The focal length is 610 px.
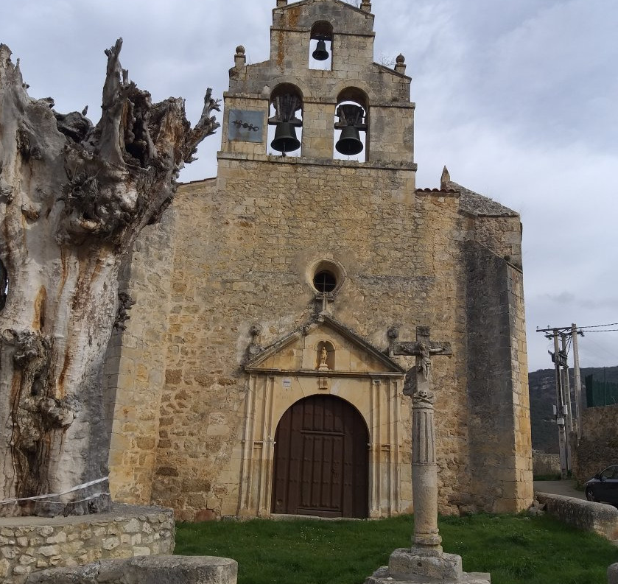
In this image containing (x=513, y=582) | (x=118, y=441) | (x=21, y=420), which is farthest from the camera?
(x=118, y=441)

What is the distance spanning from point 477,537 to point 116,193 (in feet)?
18.9

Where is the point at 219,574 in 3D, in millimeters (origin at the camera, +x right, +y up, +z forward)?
(-513, -1630, 3510)

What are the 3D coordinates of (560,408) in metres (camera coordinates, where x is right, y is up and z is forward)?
(8.65, -4.00, 20.94)

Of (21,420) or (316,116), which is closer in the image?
(21,420)

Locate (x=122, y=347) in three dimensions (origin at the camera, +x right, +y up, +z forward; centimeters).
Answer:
(-274, -82, 895)

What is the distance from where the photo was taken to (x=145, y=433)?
9.06 metres

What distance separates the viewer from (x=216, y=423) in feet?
30.7

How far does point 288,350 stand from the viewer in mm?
9654

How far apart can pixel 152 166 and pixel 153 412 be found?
488 cm

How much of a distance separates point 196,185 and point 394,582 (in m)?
7.46

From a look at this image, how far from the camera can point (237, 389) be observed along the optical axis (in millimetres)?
9504

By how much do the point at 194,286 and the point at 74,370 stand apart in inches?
197

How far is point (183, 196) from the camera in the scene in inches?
408

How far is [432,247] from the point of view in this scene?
1041cm

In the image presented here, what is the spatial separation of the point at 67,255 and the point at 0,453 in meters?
1.68

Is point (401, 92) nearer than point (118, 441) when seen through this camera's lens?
No

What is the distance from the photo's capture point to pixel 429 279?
10.2 metres

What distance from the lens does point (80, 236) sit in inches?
204

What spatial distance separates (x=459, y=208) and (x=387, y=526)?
17.9 ft

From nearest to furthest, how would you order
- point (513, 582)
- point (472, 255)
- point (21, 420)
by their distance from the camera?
point (21, 420) → point (513, 582) → point (472, 255)

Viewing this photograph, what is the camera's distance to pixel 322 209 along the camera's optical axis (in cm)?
1054
